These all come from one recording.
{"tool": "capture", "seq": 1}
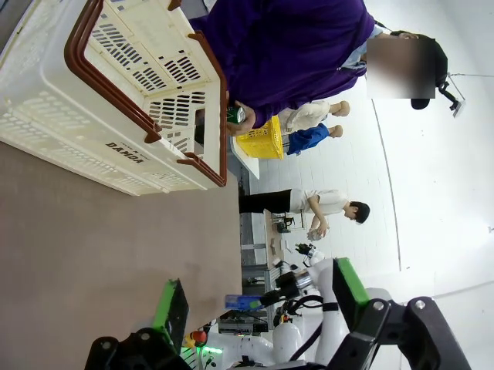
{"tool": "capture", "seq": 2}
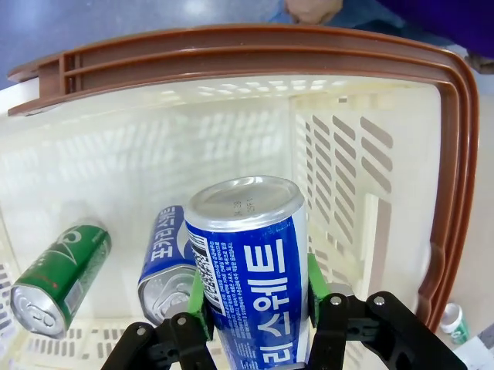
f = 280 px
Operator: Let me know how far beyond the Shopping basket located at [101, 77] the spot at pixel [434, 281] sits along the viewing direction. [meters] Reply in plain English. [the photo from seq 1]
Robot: About 2.61 m.
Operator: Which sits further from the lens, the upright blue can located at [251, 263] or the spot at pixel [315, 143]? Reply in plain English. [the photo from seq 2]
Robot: The spot at pixel [315, 143] lies farther out.
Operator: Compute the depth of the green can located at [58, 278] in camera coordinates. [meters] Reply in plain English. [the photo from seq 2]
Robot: Roughly 0.16 m from the viewpoint.
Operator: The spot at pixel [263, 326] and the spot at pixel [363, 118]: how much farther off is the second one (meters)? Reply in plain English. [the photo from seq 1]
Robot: Around 1.45 m, I think.
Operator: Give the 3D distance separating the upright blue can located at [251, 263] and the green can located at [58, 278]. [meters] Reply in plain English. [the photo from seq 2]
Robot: 0.15 m or so.
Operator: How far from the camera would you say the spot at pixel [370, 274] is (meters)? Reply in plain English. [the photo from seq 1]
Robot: I'd estimate 3.11 m.
